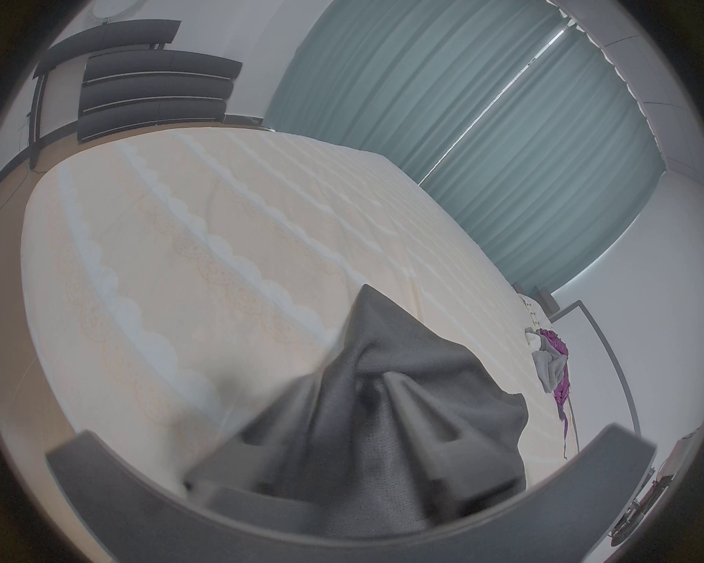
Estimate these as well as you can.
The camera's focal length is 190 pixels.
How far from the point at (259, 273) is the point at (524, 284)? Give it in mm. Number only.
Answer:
2211
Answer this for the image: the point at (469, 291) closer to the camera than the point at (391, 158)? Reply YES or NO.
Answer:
YES.
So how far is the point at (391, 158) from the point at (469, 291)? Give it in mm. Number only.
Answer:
1386
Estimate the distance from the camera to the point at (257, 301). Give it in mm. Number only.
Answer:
114
